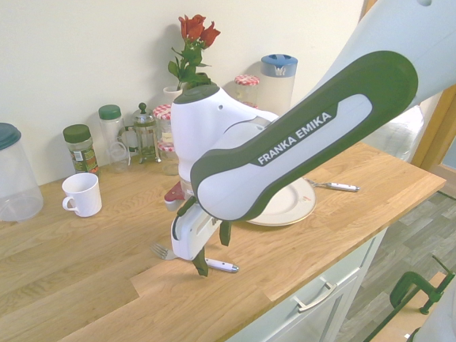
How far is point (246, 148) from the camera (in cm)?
32.6
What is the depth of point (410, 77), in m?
0.248
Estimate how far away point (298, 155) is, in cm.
30.6
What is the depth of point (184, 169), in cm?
48.3
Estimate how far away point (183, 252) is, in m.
0.502
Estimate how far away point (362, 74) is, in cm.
25.5
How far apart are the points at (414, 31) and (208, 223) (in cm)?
37.6
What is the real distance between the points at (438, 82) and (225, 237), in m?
0.461
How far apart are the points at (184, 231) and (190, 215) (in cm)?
2.8
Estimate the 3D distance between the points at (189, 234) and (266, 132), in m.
0.231
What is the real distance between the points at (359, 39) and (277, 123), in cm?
9.9
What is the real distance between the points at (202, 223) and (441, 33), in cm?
37.9
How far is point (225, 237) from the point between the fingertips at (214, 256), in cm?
4.5
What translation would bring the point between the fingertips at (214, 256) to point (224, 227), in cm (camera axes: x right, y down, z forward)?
1.9, -6.1, -0.5
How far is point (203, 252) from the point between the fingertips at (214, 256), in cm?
8.7
